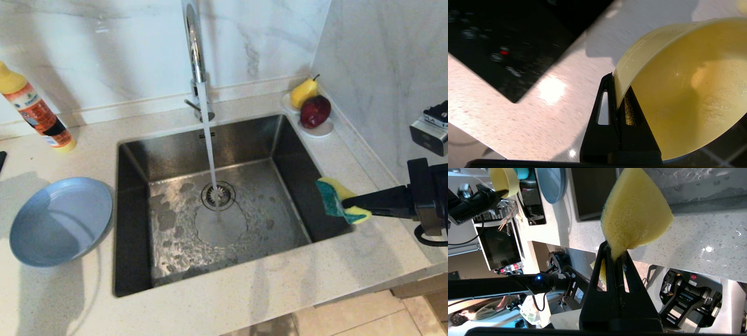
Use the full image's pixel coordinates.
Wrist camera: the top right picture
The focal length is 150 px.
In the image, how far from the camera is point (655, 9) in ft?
0.87

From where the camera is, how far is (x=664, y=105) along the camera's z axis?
0.17 m

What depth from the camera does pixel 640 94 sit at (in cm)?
16.2

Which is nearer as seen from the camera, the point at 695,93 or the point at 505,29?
the point at 695,93

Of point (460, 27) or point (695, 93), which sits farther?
point (460, 27)

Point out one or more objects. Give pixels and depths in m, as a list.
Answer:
- yellow-green bowl (681, 93): 0.165 m

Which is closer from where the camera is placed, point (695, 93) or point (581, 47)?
point (695, 93)

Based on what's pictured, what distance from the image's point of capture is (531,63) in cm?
24.9

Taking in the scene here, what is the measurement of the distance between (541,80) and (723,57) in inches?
9.57

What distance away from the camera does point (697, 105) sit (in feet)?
0.52

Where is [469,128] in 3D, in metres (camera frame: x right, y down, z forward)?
(-0.222, 0.074, 0.259)

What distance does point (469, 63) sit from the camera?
0.23 meters

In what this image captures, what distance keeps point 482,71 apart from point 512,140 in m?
0.13

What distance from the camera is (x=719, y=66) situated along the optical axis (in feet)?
0.46

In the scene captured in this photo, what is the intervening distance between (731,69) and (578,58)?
0.20 meters

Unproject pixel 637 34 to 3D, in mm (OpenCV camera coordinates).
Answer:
(71, -91, 269)

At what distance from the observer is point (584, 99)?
10.98 inches

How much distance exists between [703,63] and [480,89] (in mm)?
313
